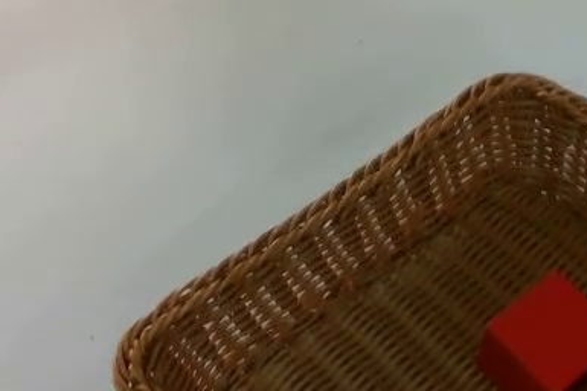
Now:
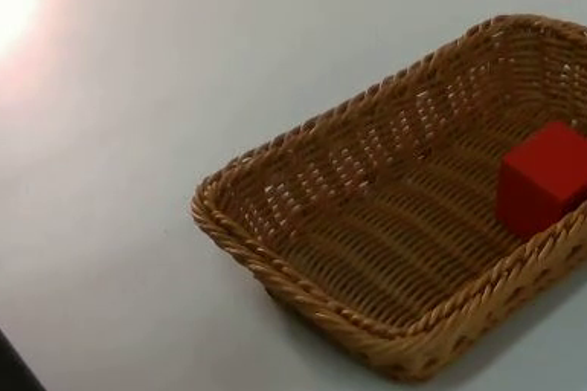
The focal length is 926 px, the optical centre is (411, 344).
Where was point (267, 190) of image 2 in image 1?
[208, 326]
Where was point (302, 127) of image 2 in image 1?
[252, 248]
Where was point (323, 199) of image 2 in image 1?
[277, 324]
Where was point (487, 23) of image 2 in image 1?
[480, 87]
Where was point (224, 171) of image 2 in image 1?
[157, 316]
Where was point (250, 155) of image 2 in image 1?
[189, 286]
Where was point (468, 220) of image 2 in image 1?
[446, 361]
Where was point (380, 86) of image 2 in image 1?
[348, 185]
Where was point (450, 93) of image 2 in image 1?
[432, 178]
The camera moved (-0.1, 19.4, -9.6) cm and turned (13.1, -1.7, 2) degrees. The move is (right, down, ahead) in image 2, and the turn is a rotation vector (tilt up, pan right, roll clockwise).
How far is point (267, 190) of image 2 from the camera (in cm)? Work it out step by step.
Same point in image 1: (208, 326)
Lens distortion: small
With the camera's turn undone = (208, 326) rotated by (-13.1, 1.7, -2) degrees = (236, 547)
Parallax in y = 547 - 190 = 357 px
Pixels from centre = 547 - 344 = 203 px
Depth = (focal length * move down - pixels from centre * move ahead) / parallax = (926 * 19.4 - 203 * (-9.6)) / 357 = (17964.4 - (-1948.8)) / 357 = 19913.2 / 357 = 55.8 cm
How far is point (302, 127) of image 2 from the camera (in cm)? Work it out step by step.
Same point in image 1: (252, 248)
Lens distortion: small
With the camera's turn undone = (252, 248) rotated by (-13.1, 1.7, -2) degrees = (280, 466)
Parallax in y = 466 - 127 = 339 px
Pixels from centre = 466 - 344 = 122 px
Depth = (focal length * move down - pixels from centre * move ahead) / parallax = (926 * 19.4 - 122 * (-9.6)) / 339 = (17964.4 - (-1171.2)) / 339 = 19135.6 / 339 = 56.4 cm
